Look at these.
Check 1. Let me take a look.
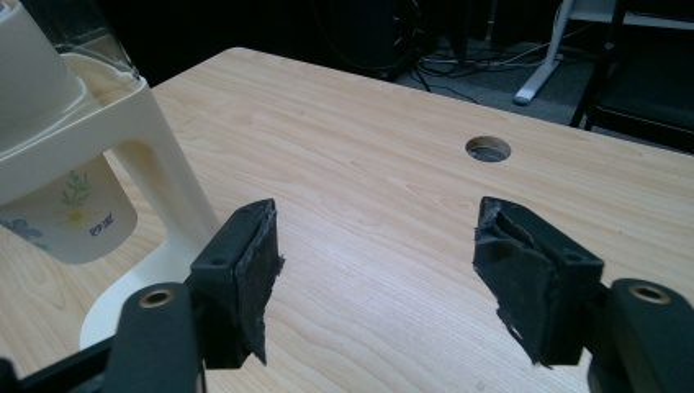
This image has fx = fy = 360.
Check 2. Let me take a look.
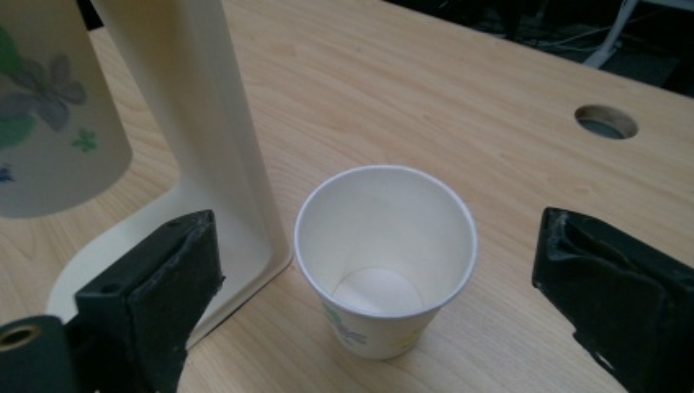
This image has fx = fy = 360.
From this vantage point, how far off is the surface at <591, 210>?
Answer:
About 24.7 cm.
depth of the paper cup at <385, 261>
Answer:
About 21.2 cm.
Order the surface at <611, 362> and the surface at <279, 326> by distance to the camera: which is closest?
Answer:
The surface at <611, 362>.
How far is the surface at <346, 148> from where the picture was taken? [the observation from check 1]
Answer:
About 43.8 cm.
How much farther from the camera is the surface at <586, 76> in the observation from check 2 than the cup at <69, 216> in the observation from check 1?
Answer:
16.8 cm.
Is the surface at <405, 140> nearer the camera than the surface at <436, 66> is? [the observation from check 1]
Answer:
Yes.
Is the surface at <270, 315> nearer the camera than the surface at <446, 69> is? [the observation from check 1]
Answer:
Yes.
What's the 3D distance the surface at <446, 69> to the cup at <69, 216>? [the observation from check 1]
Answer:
About 195.8 cm.
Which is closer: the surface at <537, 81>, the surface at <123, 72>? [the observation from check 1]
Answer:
The surface at <123, 72>.
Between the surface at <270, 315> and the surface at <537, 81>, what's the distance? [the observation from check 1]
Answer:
About 180.3 cm.
